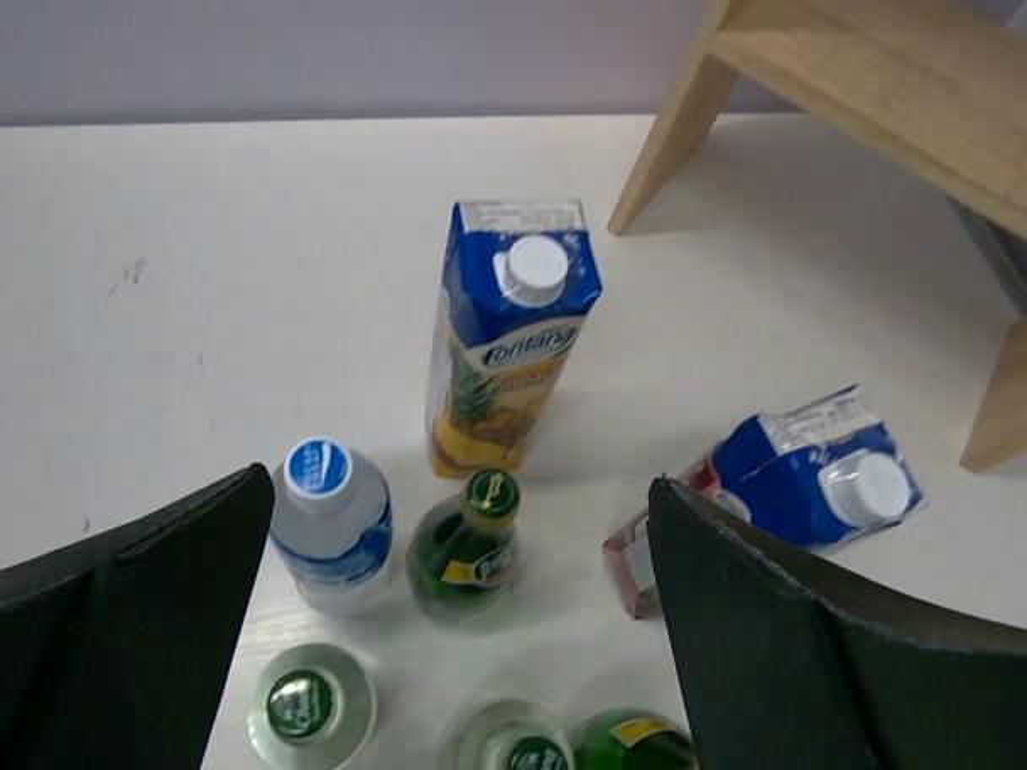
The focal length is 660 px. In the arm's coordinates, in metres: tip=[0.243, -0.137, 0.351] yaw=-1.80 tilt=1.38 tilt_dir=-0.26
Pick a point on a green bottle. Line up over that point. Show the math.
Green bottle: pixel (461, 549)
Where the gripper would land: (386, 670)
Error right in the image: about 0.029 m
Error up in the image: about 0.047 m
Image right, in the arm's axes = (cos(yaw), sin(yaw)) = (cos(-1.80), sin(-1.80)) = (-0.227, -0.974)
Image up, in the arm's axes = (-sin(yaw), cos(yaw)) = (0.974, -0.227)
Move = error right * image right + error up * image up = 0.029 * (-0.227, -0.974) + 0.047 * (0.974, -0.227) = (0.039, -0.039) m
Goal = tip + move = (0.243, -0.137) + (0.039, -0.039) = (0.282, -0.176) m
Distance to move = sqrt(0.039^2 + (-0.039)^2) = 0.055 m
Lined up before moving (within 0.02 m)? 0.055 >= 0.02, so no
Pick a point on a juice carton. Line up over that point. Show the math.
Juice carton: pixel (522, 287)
Where the gripper would land: (386, 670)
Error right in the image: about 0.039 m
Error up in the image: about 0.141 m
Image right, in the arm's axes = (cos(yaw), sin(yaw)) = (cos(-1.80), sin(-1.80)) = (-0.227, -0.974)
Image up, in the arm's axes = (-sin(yaw), cos(yaw)) = (0.974, -0.227)
Move = error right * image right + error up * image up = 0.039 * (-0.227, -0.974) + 0.141 * (0.974, -0.227) = (0.128, -0.070) m
Goal = tip + move = (0.243, -0.137) + (0.128, -0.070) = (0.371, -0.207) m
Distance to move = sqrt(0.128^2 + (-0.070)^2) = 0.146 m
Lined up before moving (within 0.02 m)? 0.146 >= 0.02, so no
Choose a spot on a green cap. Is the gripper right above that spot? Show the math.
Green cap: pixel (537, 767)
Where the gripper would land: (386, 670)
Error right in the image: about 0.060 m
Error up in the image: about -0.056 m
Image right, in the arm's axes = (cos(yaw), sin(yaw)) = (cos(-1.80), sin(-1.80)) = (-0.227, -0.974)
Image up, in the arm's axes = (-sin(yaw), cos(yaw)) = (0.974, -0.227)
Move = error right * image right + error up * image up = 0.060 * (-0.227, -0.974) + (-0.056) * (0.974, -0.227) = (-0.068, -0.046) m
Goal = tip + move = (0.243, -0.137) + (-0.068, -0.046) = (0.175, -0.183) m
Distance to move = sqrt((-0.068)^2 + (-0.046)^2) = 0.082 m
Lined up (within 0.02 m)? 0.082 >= 0.02, so no
